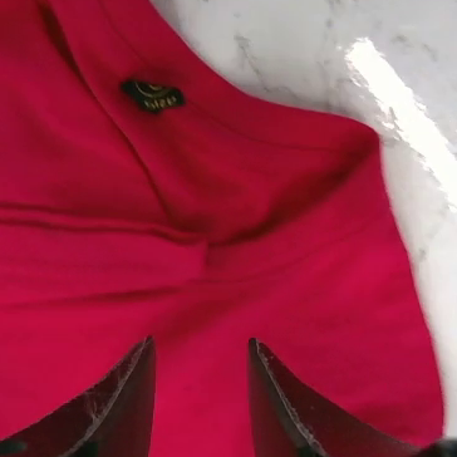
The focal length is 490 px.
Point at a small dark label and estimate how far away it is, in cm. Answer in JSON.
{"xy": [151, 97], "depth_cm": 16.8}
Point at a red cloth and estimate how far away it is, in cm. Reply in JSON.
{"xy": [11, 225], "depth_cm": 20.3}
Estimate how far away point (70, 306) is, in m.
0.22
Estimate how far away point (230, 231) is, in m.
0.19
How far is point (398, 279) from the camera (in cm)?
19.3
